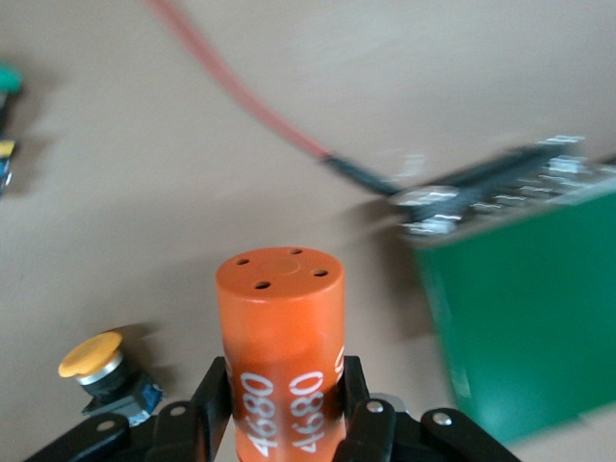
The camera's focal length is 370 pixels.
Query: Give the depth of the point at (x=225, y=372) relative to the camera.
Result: 145 millimeters
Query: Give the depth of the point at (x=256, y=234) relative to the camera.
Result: 257 millimeters
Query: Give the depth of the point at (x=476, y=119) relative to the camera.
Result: 254 millimeters
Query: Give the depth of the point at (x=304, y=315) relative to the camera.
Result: 116 millimeters
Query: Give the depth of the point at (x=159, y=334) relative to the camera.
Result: 268 millimeters
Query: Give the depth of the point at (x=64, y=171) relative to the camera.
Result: 232 millimeters
